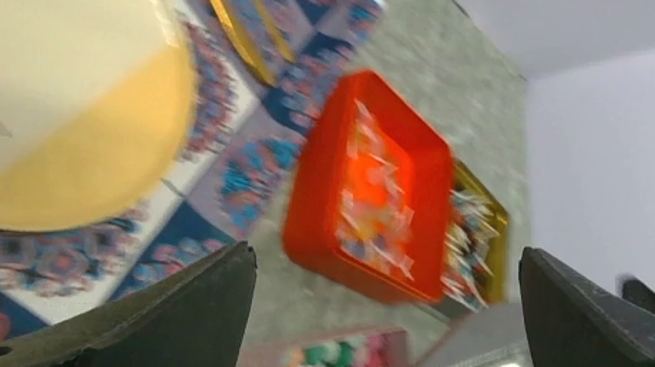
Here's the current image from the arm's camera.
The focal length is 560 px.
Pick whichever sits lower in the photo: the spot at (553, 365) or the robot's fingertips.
In the photo, the spot at (553, 365) appears lower than the robot's fingertips.

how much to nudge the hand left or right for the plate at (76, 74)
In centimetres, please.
Maybe 19.6 centimetres to the left.

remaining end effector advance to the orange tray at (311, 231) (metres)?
0.184 metres in the pointing direction.

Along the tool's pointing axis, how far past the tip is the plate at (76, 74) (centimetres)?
The plate at (76, 74): 18.2 centimetres.

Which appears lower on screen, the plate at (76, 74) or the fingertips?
The fingertips are lower in the picture.

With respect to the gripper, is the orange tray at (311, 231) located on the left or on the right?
Left, I think.

